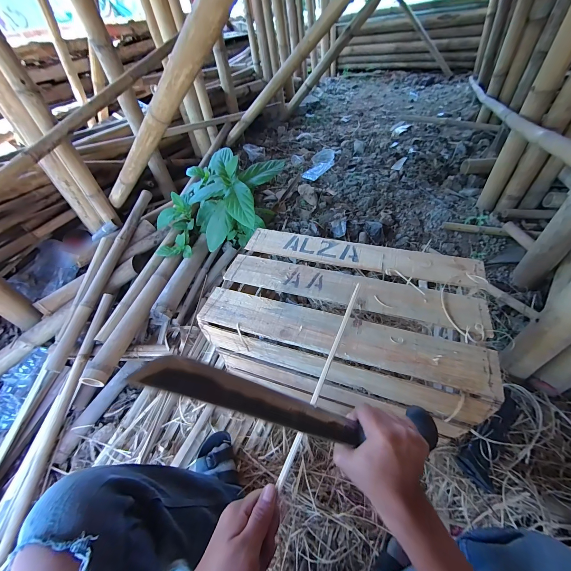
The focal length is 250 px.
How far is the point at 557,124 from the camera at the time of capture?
0.989 metres

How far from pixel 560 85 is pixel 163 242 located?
1.661 metres

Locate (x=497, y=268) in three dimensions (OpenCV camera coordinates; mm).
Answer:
(894, -72, 1073)

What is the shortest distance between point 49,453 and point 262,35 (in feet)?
9.123

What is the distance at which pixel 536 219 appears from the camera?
119.6 centimetres

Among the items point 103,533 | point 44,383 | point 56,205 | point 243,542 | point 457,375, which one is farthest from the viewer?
point 56,205

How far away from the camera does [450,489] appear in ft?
1.839

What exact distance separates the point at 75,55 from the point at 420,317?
2.746m

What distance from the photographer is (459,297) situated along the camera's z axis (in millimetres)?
540

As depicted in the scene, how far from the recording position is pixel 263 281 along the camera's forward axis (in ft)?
2.063

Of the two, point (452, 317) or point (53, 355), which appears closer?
point (452, 317)

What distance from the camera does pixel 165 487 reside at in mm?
433

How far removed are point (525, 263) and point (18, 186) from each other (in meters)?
2.076

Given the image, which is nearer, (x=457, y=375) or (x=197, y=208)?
(x=457, y=375)

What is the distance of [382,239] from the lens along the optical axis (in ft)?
4.181

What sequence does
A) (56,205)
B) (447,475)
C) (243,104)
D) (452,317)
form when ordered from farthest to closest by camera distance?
(243,104) → (56,205) → (447,475) → (452,317)

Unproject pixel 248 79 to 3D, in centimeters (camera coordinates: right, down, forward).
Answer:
(-31.6, -175.2, 216.3)

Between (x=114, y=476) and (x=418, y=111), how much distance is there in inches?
116.72

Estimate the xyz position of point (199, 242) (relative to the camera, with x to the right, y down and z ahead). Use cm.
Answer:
(-38.8, -19.4, 114.6)

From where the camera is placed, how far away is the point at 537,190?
45.79 inches

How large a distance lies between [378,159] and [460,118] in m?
0.826

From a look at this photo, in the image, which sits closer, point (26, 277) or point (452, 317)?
point (452, 317)

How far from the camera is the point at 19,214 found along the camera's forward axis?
3.690ft
